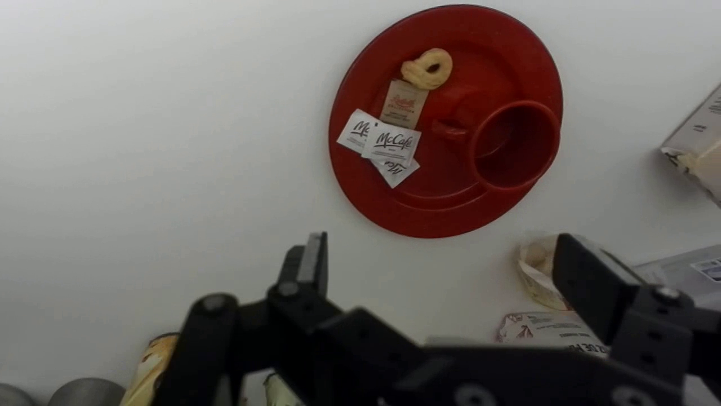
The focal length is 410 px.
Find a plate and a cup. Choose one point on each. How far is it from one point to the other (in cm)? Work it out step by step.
Plate: pixel (428, 223), depth ≈ 51.9 cm
Cup: pixel (516, 148), depth ≈ 47.7 cm
Difference in the image plane ≈ 12.9 cm
Depth difference = 51.9 − 47.7 = 4.2 cm
Straight-line distance = √(difference in the image plane² + depth difference²) = √(12.9² + 4.2²) = 13.6 cm
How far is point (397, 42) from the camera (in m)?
0.413
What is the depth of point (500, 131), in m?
0.487
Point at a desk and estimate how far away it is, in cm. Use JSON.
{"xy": [169, 157], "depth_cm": 45.1}
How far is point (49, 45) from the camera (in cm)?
39.1
